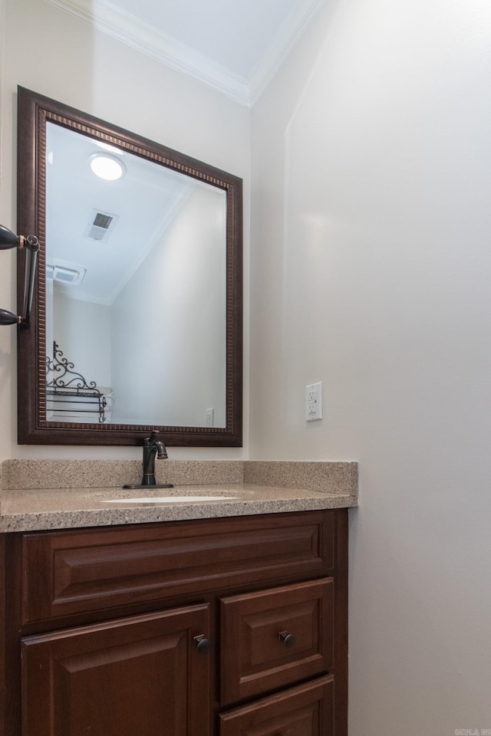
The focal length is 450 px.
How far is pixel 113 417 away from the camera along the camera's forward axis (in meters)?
1.48

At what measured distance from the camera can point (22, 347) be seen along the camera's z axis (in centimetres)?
131

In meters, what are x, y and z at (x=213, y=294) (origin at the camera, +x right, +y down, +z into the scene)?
(-0.12, -0.29, 1.75)

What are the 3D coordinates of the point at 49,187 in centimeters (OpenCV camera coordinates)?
(-61, -56, 141)

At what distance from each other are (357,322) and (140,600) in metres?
0.87

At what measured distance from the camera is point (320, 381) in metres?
1.38

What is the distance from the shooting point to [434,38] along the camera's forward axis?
3.54 feet

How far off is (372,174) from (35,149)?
1.01 meters

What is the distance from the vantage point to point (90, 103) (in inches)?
59.6

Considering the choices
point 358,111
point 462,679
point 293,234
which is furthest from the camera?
point 293,234

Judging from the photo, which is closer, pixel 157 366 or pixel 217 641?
pixel 217 641

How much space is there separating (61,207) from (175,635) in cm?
125

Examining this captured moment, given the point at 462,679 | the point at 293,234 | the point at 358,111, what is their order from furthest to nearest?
the point at 293,234 > the point at 358,111 > the point at 462,679

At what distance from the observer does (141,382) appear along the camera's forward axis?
1.55 m

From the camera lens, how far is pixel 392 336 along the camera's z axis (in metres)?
1.15

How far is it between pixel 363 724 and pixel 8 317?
139 centimetres

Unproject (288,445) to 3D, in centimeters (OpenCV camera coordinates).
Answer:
(14, 26, 152)

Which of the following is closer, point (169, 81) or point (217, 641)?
point (217, 641)

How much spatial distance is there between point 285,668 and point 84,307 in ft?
3.82

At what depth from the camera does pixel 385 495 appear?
1.13m

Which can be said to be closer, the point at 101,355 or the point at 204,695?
the point at 204,695

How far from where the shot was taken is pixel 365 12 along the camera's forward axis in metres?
1.30

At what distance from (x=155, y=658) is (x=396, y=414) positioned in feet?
2.47
